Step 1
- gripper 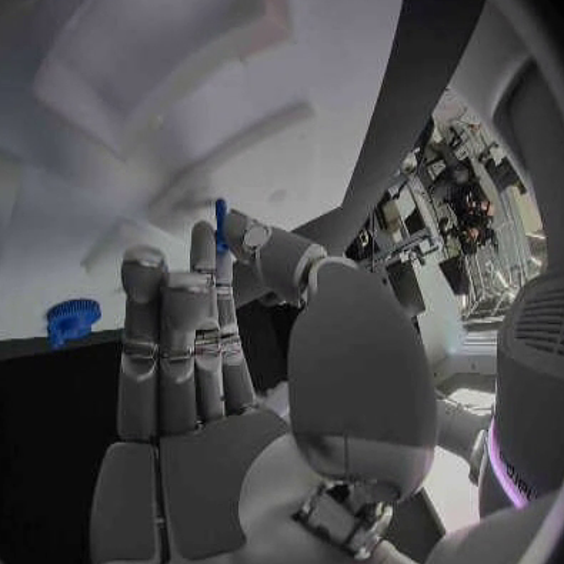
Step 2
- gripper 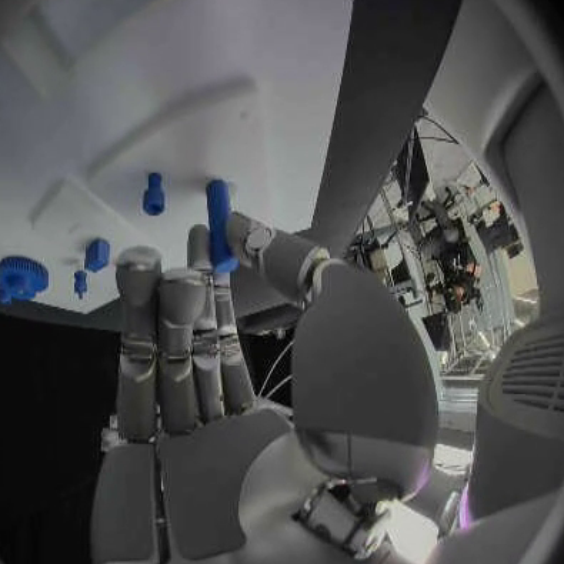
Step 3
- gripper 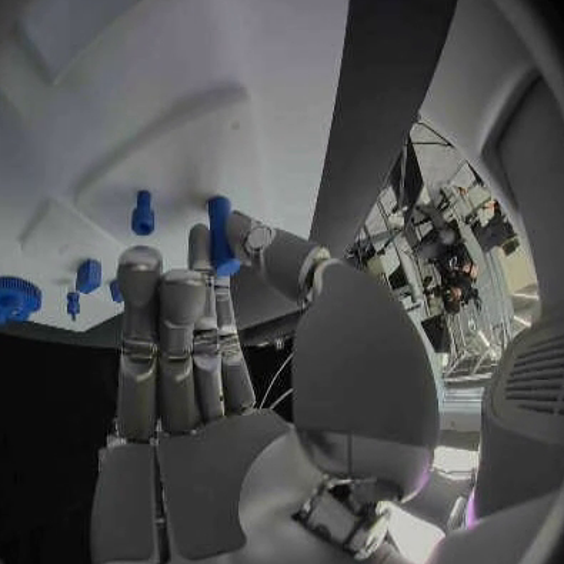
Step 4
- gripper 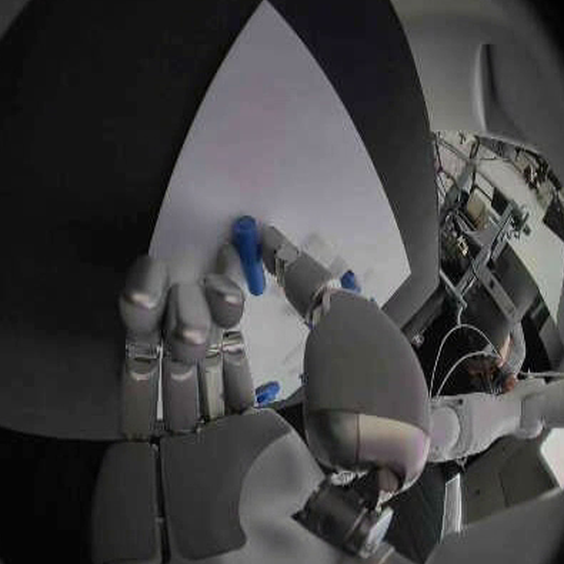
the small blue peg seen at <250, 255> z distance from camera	12.1 cm
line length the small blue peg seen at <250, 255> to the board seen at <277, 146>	5.5 cm
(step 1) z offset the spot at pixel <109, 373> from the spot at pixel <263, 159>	40.6 cm
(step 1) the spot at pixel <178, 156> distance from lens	8.3 cm
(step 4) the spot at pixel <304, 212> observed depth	13.6 cm
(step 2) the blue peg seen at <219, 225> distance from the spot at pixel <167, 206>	5.4 cm
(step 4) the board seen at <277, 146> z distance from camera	9.9 cm
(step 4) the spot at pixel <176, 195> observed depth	8.8 cm
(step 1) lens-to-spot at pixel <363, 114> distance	11.2 cm
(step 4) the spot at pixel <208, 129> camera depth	7.7 cm
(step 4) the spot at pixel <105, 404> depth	16.0 cm
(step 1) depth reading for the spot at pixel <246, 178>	11.9 cm
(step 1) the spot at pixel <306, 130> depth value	10.7 cm
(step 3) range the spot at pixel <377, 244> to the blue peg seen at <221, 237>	147.9 cm
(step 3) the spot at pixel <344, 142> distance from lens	12.8 cm
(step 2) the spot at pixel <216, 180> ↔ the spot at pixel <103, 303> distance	28.6 cm
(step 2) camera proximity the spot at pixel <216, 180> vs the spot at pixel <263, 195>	the spot at pixel <216, 180>
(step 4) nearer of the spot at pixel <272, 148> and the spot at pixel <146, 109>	the spot at pixel <146, 109>
